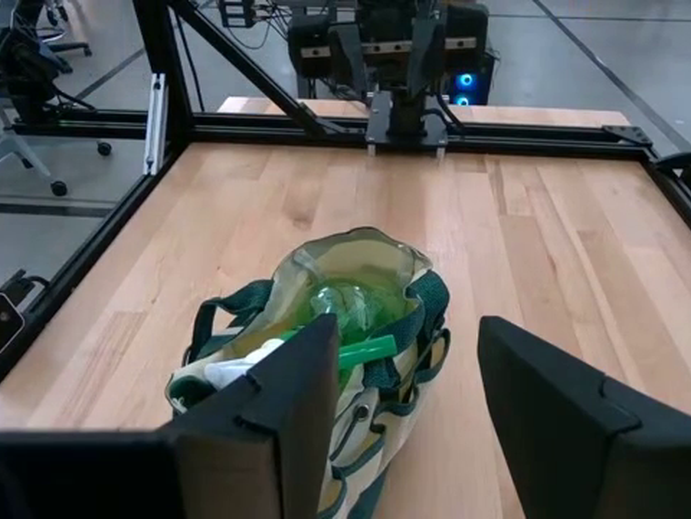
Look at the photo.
What's the distance to pixel [602, 117] from the camera position? Measure in cm. Leave out the unit.
79.6

Pixel [143, 178] is how far from the camera? Measure in cm. Leave out the unit.
66.1

How far does pixel [613, 398] lie from the point of view of this shot? Measure in cm. Leave out the unit.
6.5

What's the z-distance of pixel [526, 136] from the camera? Measure in cm. Leave out the unit.
72.5

Tell me the distance between pixel [526, 136] and pixel [5, 212]. Measure in cm. Leave out the unit.
214.4

Which is farther from the spot the photo was taken from, pixel [549, 175] or pixel [110, 322]?
pixel [549, 175]

camera to pixel [5, 212] distance pls
Measure in cm. Leave out the unit.
202.2

